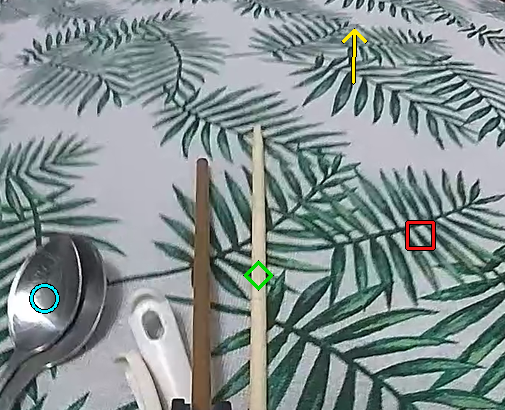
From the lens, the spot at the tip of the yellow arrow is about 36.7 cm away.
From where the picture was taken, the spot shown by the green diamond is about 17.3 cm away.
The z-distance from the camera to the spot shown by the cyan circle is 14.9 cm.
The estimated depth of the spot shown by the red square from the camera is 19.4 cm.
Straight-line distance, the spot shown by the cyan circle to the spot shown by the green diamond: 7.9 cm.
